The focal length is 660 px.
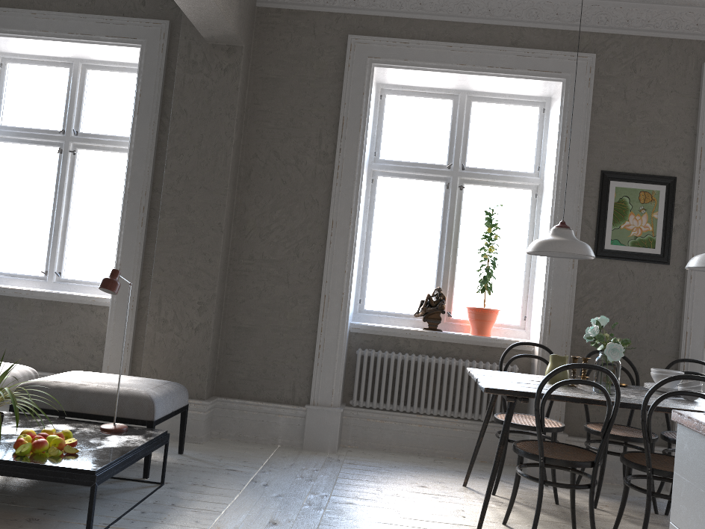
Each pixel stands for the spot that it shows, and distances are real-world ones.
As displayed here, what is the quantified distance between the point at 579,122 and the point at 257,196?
2352 mm

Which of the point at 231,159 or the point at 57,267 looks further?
the point at 57,267

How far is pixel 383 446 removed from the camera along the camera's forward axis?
484cm

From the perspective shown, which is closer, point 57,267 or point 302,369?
point 302,369

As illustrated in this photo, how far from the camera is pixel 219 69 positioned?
4664 mm

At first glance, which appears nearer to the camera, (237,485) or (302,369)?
(237,485)

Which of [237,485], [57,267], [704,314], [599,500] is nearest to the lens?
[237,485]

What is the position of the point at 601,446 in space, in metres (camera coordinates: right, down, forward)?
(1.18, 0.86, 3.11)

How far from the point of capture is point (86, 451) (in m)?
3.04

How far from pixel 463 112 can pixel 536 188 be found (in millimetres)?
813

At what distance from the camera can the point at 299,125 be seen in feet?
15.8

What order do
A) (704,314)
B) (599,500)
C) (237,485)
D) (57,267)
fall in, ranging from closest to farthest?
(237,485)
(599,500)
(704,314)
(57,267)

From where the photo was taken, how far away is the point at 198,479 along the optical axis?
12.3ft

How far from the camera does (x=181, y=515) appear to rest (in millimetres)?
3153

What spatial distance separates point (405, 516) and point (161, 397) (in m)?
1.52

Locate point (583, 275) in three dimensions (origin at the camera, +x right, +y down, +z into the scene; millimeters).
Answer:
(1618, 76, 4590)

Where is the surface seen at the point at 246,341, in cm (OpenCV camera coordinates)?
(-76, 55, 476)

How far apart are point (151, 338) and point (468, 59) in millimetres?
2967

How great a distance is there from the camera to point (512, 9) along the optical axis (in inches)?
184

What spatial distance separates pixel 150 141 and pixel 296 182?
112 centimetres

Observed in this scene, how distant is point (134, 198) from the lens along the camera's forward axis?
15.9 ft

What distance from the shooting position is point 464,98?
16.7 feet

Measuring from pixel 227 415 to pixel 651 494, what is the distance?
2.82 metres
